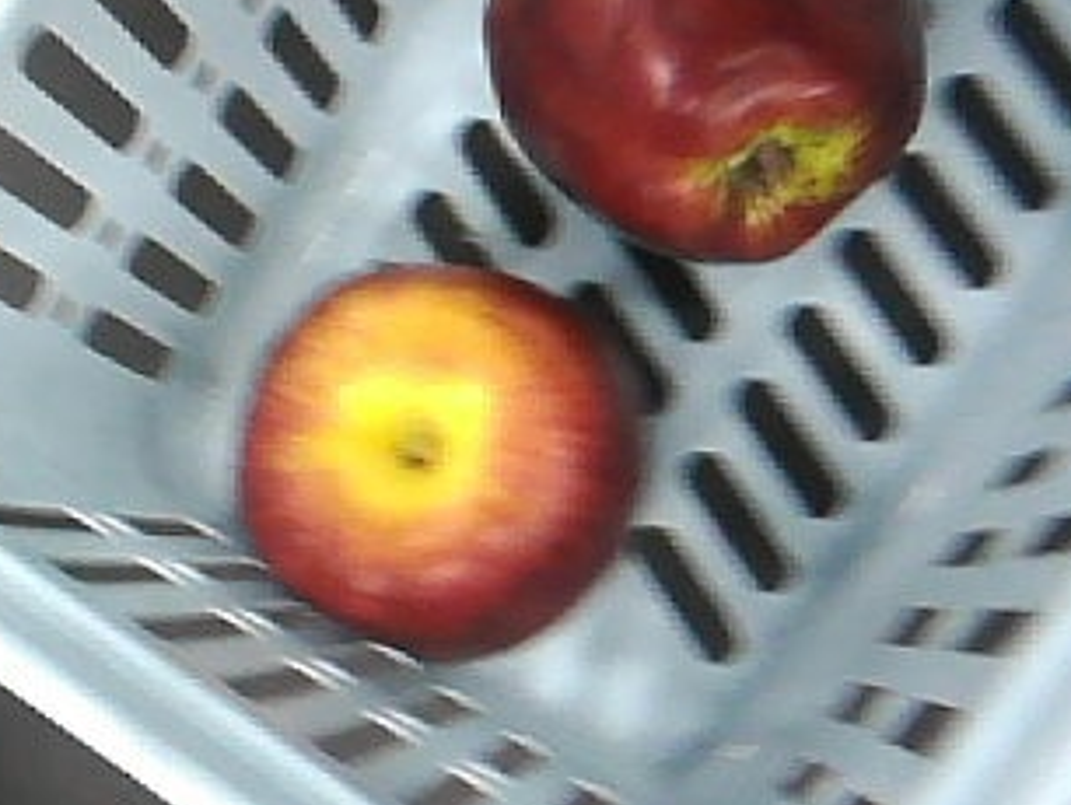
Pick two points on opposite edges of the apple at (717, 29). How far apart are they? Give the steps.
True size ≈ 7.5 cm
Edges: (484, 29), (922, 29)
Size in pixels = 922 − 484 = 438 px
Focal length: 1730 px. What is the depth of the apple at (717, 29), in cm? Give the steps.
Depth = focal length × true size ÷ size in pixels = 1730 × 7.5 ÷ 438 = 29.6 cm
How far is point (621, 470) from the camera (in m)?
0.308
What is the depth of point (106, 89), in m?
0.300
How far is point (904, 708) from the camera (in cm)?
30.1
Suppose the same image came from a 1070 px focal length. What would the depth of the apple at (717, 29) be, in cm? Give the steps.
Depth = focal length × true size ÷ size in pixels = 1070 × 7.5 ÷ 438 = 18.3 cm
